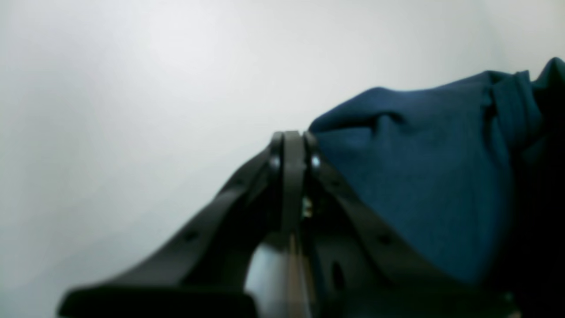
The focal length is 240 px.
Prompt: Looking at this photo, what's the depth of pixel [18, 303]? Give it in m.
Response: 0.082 meters.

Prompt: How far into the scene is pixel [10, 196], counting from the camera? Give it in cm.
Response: 8.2 centimeters.

